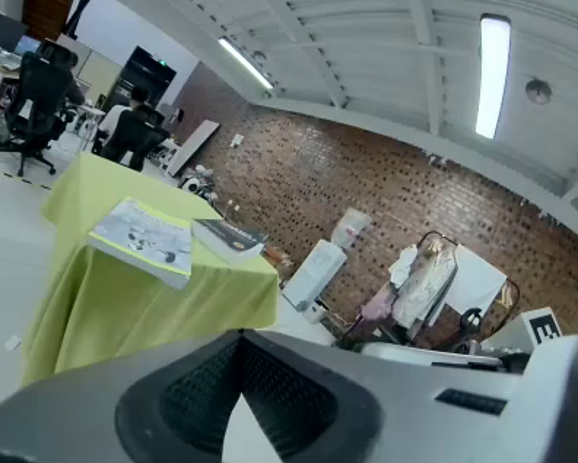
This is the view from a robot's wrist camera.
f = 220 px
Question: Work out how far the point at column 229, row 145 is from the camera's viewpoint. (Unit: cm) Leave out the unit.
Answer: 465

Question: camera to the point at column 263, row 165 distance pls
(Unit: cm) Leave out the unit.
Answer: 397

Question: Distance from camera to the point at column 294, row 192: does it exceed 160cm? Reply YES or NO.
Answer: YES

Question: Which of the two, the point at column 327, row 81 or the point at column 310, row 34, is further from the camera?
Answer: point at column 327, row 81

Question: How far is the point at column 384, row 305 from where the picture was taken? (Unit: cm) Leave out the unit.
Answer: 210

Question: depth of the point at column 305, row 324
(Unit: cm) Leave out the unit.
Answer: 245

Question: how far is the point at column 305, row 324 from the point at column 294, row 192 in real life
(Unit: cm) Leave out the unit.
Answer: 197

